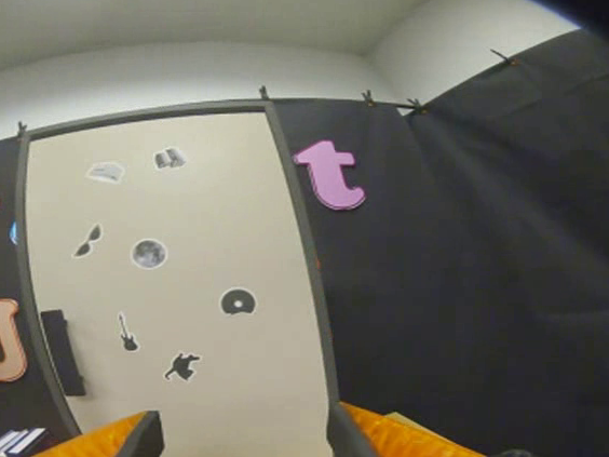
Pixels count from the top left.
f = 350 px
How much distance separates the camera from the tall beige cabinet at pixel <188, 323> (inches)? 16.5 inches
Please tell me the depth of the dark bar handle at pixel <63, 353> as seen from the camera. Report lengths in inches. 13.8 inches
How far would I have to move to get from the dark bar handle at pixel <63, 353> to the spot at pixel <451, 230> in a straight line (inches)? 48.1 inches
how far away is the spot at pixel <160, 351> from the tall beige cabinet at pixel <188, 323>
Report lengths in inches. 2.3 inches
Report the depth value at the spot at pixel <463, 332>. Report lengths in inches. 43.3 inches
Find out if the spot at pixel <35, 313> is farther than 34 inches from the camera no
